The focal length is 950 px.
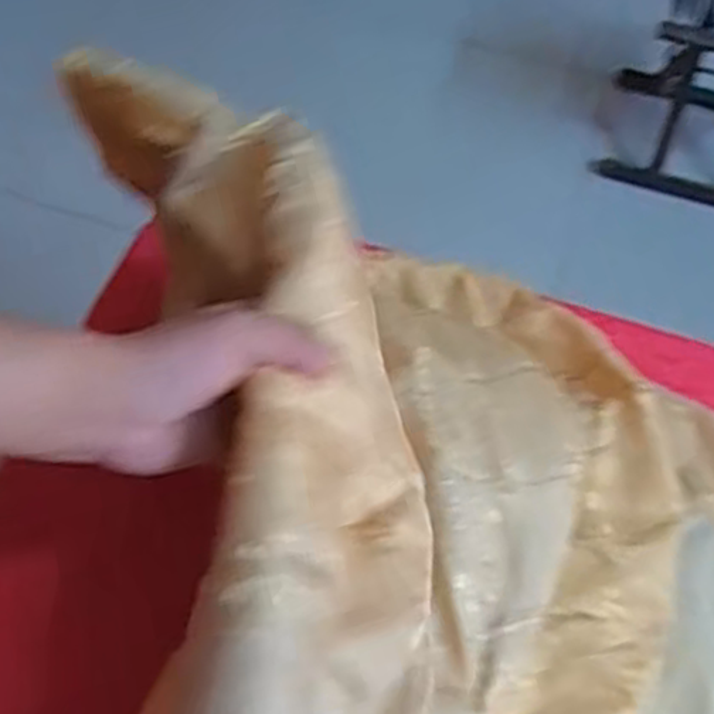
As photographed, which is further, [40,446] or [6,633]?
[6,633]

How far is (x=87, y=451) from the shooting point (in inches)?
16.26

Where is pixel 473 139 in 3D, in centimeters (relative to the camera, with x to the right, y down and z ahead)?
(20.7, -38.7, 166.3)

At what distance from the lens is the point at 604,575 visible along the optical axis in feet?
2.215

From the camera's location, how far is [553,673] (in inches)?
25.62

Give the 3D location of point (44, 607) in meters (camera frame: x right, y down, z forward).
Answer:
(-0.214, 0.169, 0.672)

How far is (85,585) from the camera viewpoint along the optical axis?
26.85 inches

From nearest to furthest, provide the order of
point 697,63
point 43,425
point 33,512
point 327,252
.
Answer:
point 43,425 < point 327,252 < point 33,512 < point 697,63

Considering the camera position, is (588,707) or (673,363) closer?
(588,707)

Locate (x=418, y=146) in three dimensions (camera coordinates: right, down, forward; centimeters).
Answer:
(11.1, -38.1, 169.0)

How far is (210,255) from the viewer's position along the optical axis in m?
0.507

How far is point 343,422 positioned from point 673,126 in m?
1.303

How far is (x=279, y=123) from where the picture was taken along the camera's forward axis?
48.4 cm

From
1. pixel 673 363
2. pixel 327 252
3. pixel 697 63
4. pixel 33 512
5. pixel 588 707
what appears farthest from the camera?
pixel 697 63

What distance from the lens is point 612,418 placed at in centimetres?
74.4

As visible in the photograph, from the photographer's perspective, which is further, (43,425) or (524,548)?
(524,548)

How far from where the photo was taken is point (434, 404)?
2.241ft

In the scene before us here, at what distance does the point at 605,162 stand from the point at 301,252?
1255 mm

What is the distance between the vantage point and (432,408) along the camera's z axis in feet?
2.235

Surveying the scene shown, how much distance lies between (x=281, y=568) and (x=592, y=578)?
1.154 ft

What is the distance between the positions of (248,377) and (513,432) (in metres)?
0.312

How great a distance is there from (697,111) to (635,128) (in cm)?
11.6

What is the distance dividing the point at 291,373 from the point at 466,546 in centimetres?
26.9
